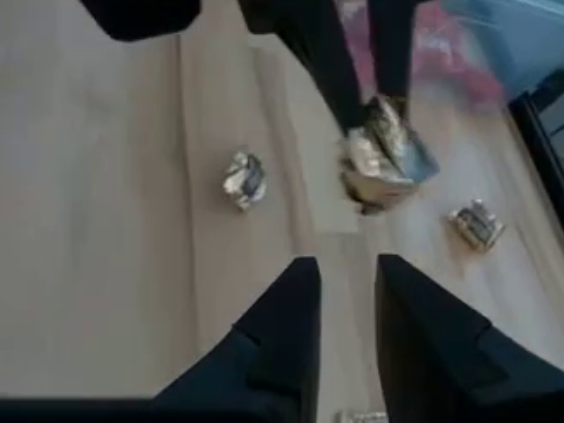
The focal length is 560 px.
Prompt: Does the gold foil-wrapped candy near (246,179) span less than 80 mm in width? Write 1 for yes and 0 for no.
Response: 1

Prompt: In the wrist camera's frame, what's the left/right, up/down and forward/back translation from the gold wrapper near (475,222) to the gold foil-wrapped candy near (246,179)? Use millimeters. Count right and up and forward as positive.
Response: (-188, +36, -91)

